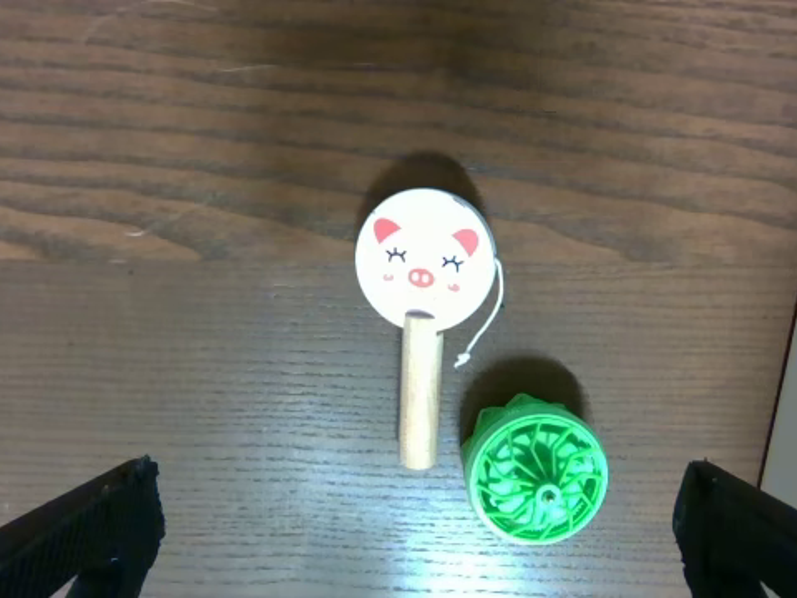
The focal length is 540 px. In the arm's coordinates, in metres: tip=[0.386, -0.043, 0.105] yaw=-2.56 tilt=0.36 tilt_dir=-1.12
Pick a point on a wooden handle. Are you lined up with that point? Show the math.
Wooden handle: at (424, 339)
Spot straight below the gripper: (394, 356)
Offset right in the picture ≈ 0.010 m
Offset up in the picture ≈ 0.010 m
Picture right, in the arm's axes = (cos(yaw), sin(yaw)) = (cos(-2.56), sin(-2.56)) = (-0.836, -0.549)
Picture up, in the arm's axes = (-sin(yaw), cos(yaw)) = (0.549, -0.836)
Move = offset right * picture right + offset up * picture up = 0.010 * (-0.836, -0.549) + 0.010 * (0.549, -0.836) = (-0.003, -0.014) m
Goal = tip + move = (0.386, -0.043) + (-0.003, -0.014) = (0.383, -0.057) m
Length of the move = sqrt((-0.003)^2 + (-0.014)^2) = 0.014 m
Lined up (within 0.02 m)? 0.014 < 0.02, so yes
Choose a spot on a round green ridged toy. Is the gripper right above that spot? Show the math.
Round green ridged toy: at (533, 457)
Spot straight below the gripper: (394, 356)
Offset right in the picture ≈ 0.049 m
Offset up in the picture ≈ -0.031 m
Picture right, in the arm's axes = (cos(yaw), sin(yaw)) = (cos(-2.56), sin(-2.56)) = (-0.836, -0.549)
Picture up, in the arm's axes = (-sin(yaw), cos(yaw)) = (0.549, -0.836)
Move = offset right * picture right + offset up * picture up = 0.049 * (-0.836, -0.549) + (-0.031) * (0.549, -0.836) = (-0.058, -0.001) m
Goal = tip + move = (0.386, -0.043) + (-0.058, -0.001) = (0.328, -0.044) m
Length of the move = sqrt((-0.058)^2 + (-0.001)^2) = 0.058 m
Lined up (within 0.02 m)? 0.058 >= 0.02, so no
